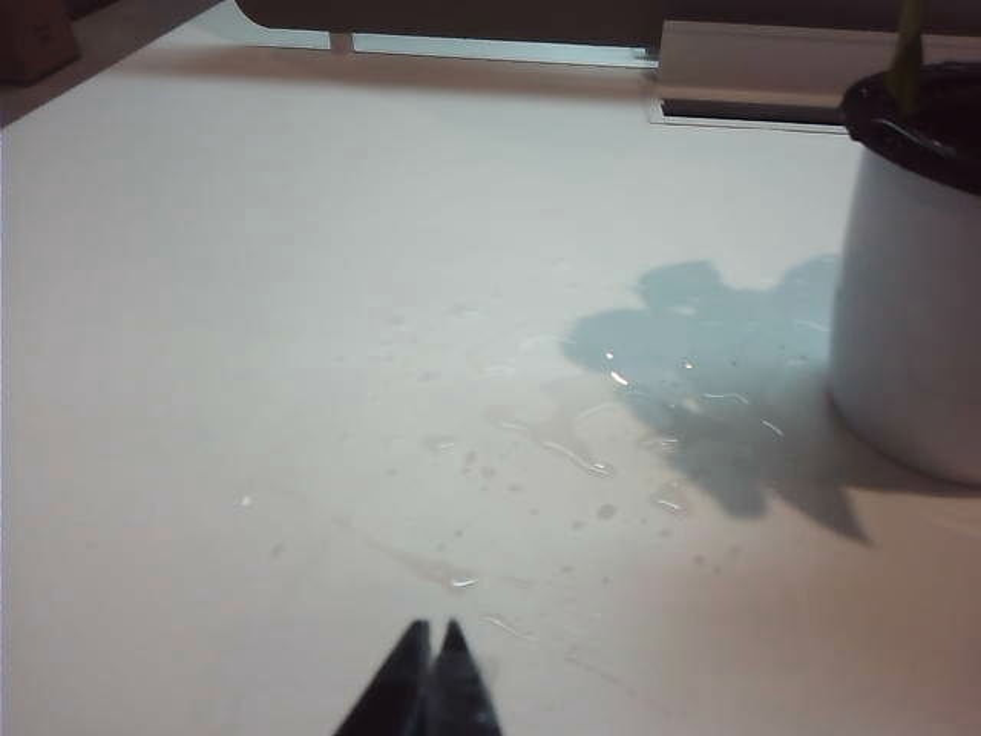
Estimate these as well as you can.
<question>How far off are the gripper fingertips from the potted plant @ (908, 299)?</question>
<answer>approx. 8.6in</answer>
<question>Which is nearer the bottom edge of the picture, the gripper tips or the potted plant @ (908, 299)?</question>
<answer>the gripper tips</answer>
